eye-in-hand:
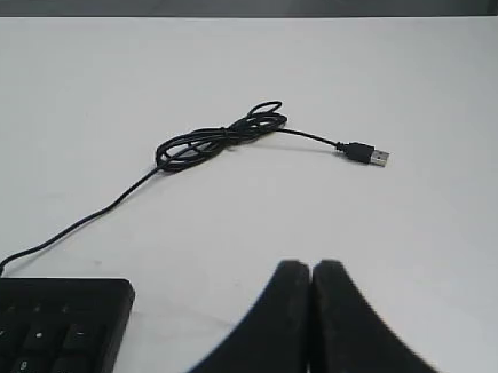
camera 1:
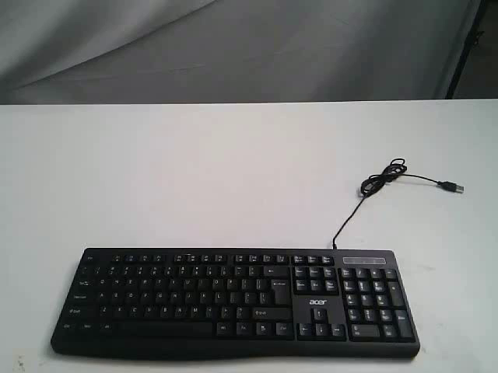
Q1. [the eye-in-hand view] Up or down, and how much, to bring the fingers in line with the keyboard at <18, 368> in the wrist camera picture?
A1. down by 0.094 meters

